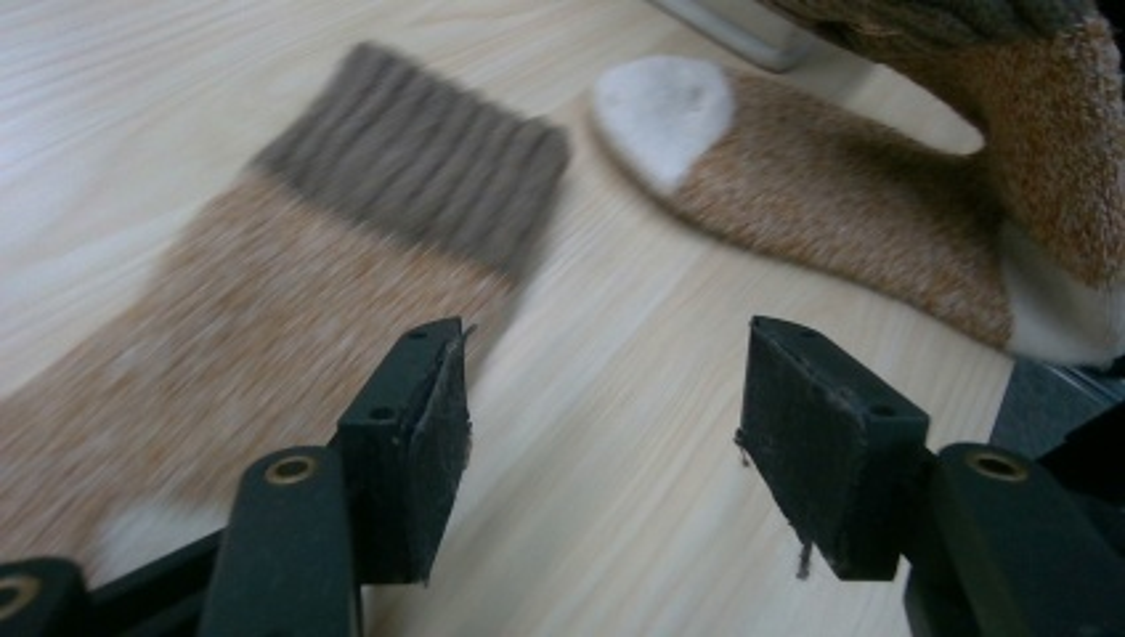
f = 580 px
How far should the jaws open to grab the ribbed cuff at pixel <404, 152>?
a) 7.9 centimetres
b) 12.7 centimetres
a
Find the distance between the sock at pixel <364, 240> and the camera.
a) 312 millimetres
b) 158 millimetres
b
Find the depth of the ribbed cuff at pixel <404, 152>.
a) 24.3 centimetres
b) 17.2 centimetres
b
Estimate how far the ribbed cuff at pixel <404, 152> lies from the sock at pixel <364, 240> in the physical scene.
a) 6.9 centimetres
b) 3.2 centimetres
b
